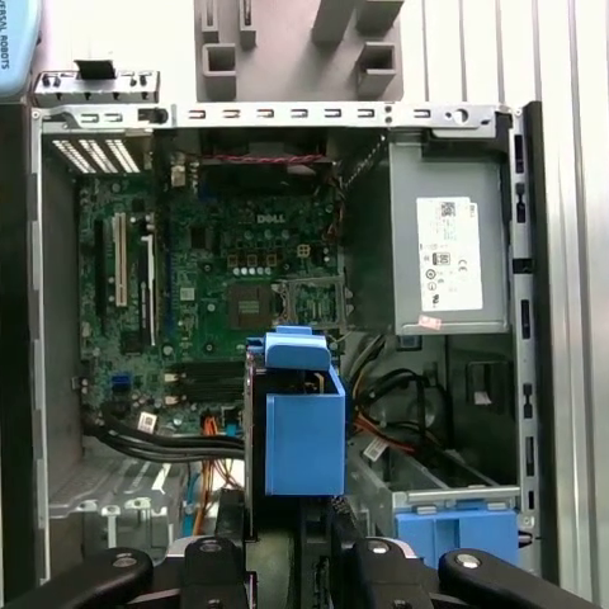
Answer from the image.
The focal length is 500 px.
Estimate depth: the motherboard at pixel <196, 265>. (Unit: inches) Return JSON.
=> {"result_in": 18.7}
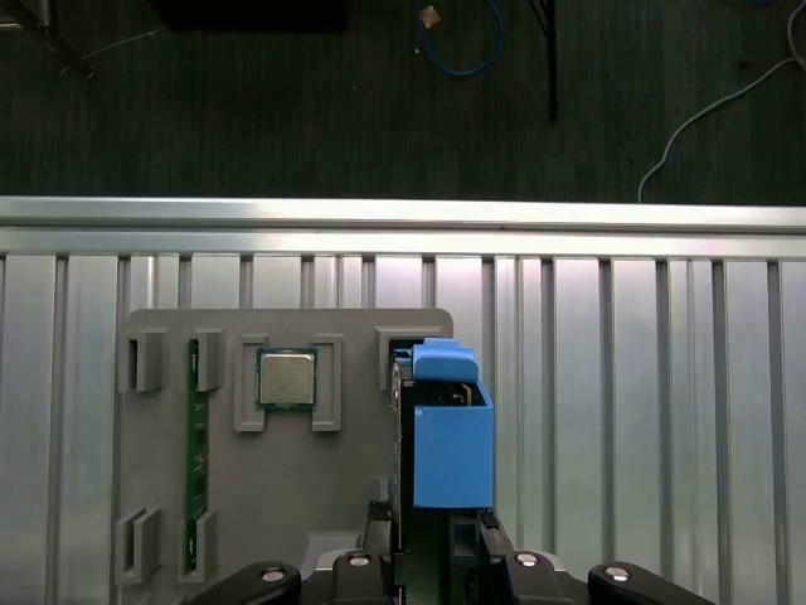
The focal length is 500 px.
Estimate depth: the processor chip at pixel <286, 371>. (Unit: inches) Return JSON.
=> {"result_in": 11.9}
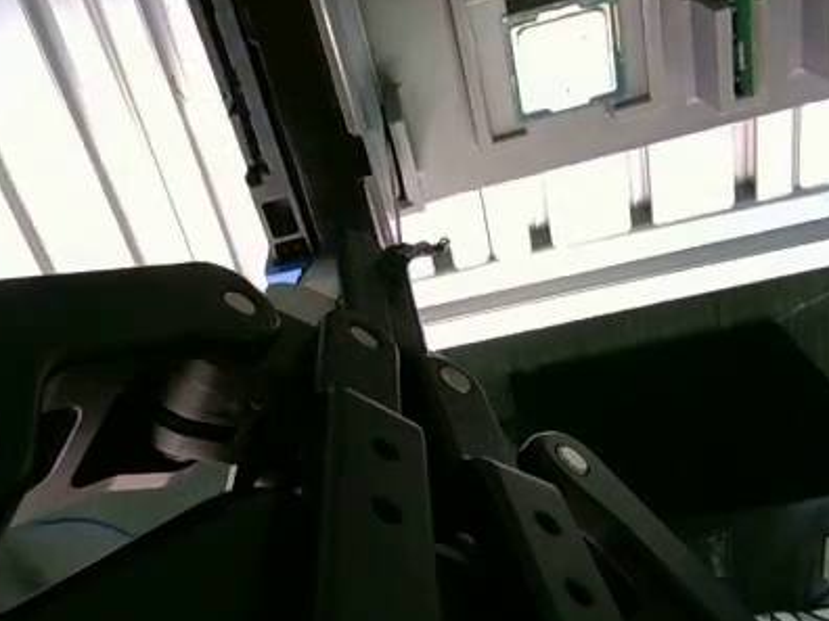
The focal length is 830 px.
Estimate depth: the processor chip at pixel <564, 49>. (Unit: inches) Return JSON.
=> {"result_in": 10.7}
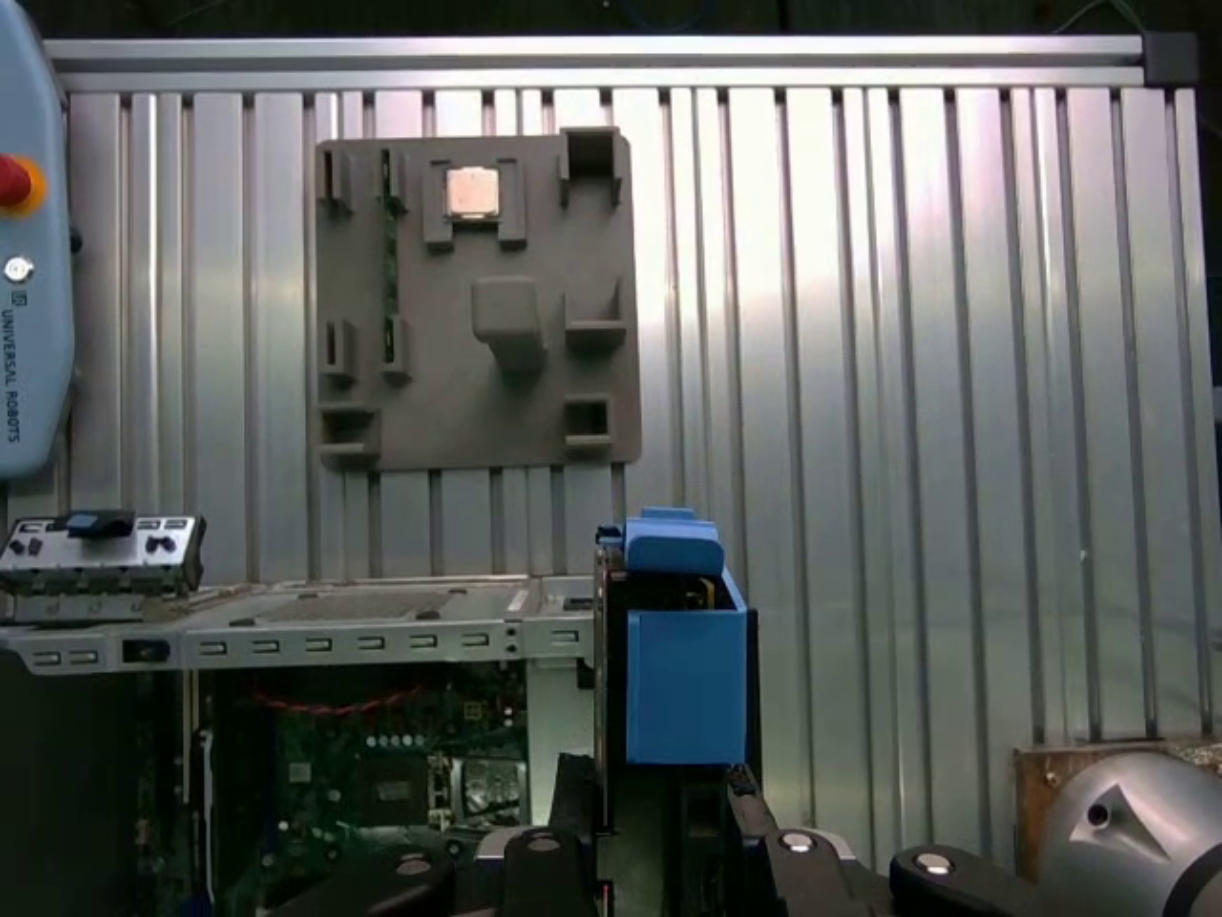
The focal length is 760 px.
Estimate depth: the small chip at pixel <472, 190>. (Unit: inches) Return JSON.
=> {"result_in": 18.8}
